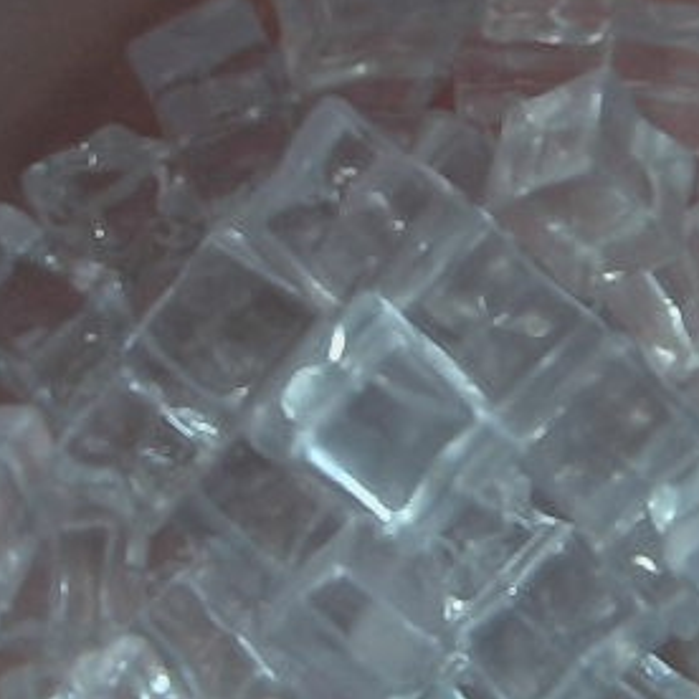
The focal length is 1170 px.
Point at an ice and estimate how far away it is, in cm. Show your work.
Position in the image: (591, 183)
Opposite edges: (516, 106), (664, 259)
Size in pixels = sqrt((664 - 516)^2 + (259 - 106)^2) = 213 px
True size: about 3.2 cm
Depth = focal length * true size / size in pixels = 1170 * 3.2 / 213 = 17.6 cm
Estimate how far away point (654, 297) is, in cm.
17.6
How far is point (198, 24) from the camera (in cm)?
17.3
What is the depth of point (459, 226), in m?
0.169
